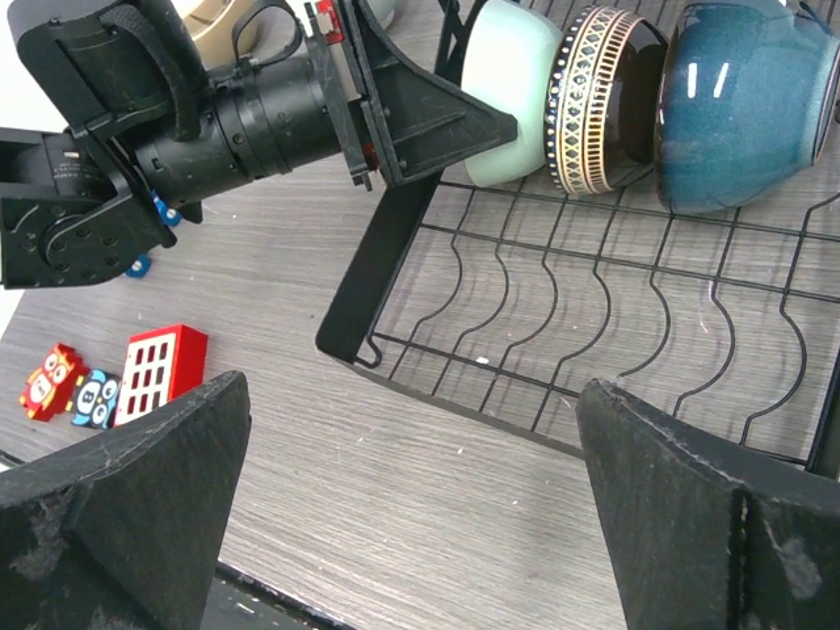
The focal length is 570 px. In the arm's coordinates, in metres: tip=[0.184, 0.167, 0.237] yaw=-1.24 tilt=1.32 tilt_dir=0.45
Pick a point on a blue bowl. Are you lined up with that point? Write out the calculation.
Blue bowl: pixel (748, 92)
Spot straight below the gripper: (575, 493)
Offset right in the picture: about 0.120 m
Offset up in the picture: about 0.159 m
Picture right, in the arm's axes = (cos(yaw), sin(yaw)) = (cos(-1.24), sin(-1.24)) = (0.325, -0.946)
Picture up, in the arm's axes = (-sin(yaw), cos(yaw)) = (0.946, 0.325)
Move = offset right * picture right + offset up * picture up = 0.120 * (0.325, -0.946) + 0.159 * (0.946, 0.325) = (0.189, -0.062) m
Target = tip + move = (0.184, 0.167) + (0.189, -0.062) = (0.373, 0.105) m
Distance to move = sqrt(0.189^2 + (-0.062)^2) = 0.199 m
Lined up (within 0.02 m)? 0.199 >= 0.02, so no
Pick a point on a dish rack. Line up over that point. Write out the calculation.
Dish rack: pixel (521, 289)
Spot straight below the gripper: (575, 493)
Offset right in the picture: about -0.020 m
Offset up in the picture: about 0.138 m
Picture right, in the arm's axes = (cos(yaw), sin(yaw)) = (cos(-1.24), sin(-1.24)) = (0.325, -0.946)
Picture up, in the arm's axes = (-sin(yaw), cos(yaw)) = (0.946, 0.325)
Move = offset right * picture right + offset up * picture up = -0.020 * (0.325, -0.946) + 0.138 * (0.946, 0.325) = (0.124, 0.064) m
Target = tip + move = (0.184, 0.167) + (0.124, 0.064) = (0.308, 0.231) m
Distance to move = sqrt(0.124^2 + 0.064^2) = 0.140 m
Lined up already (within 0.02 m)? 0.140 >= 0.02, so no
